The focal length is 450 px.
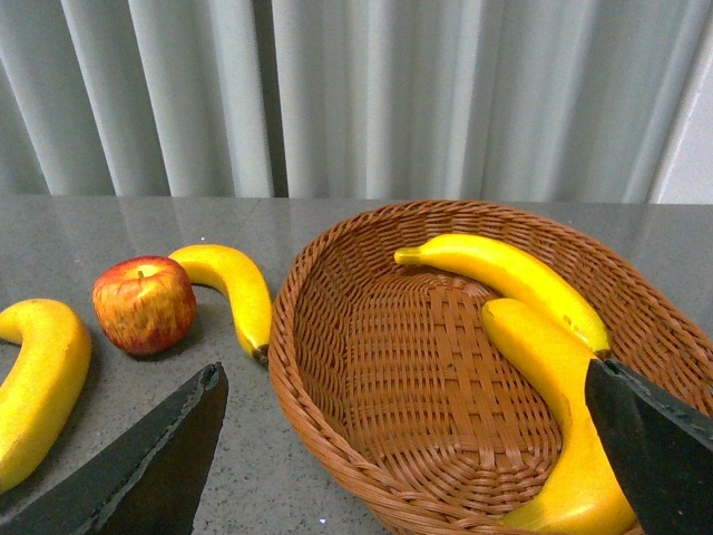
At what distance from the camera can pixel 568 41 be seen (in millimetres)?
551

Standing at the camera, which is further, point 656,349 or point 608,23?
point 608,23

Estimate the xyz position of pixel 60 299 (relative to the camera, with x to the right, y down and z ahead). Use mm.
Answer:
(-281, 25, 416)

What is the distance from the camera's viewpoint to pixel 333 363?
1.011 feet

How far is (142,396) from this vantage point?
1.013 feet

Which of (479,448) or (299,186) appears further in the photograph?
(299,186)

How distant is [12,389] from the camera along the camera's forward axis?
0.263m

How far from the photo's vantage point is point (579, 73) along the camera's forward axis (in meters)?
0.564

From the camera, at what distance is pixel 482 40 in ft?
1.778

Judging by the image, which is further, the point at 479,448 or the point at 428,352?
the point at 428,352

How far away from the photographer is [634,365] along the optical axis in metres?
0.289

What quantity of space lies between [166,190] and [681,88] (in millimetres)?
726

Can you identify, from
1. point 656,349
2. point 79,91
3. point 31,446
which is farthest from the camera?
point 79,91

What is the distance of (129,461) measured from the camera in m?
0.068

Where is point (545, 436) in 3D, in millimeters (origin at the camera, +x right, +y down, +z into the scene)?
(113, 98, 265)

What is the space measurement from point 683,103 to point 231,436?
0.651 m

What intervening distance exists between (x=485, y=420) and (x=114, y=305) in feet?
0.869

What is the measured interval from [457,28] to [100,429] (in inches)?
22.28

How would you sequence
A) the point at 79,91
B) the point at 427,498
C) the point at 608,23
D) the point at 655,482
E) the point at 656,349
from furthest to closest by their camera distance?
the point at 79,91 → the point at 608,23 → the point at 656,349 → the point at 427,498 → the point at 655,482

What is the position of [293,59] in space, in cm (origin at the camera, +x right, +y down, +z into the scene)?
(-8.2, -27.2, 56.3)

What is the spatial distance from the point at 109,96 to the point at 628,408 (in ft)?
2.274

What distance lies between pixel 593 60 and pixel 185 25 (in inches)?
20.71

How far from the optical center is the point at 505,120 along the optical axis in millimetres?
619
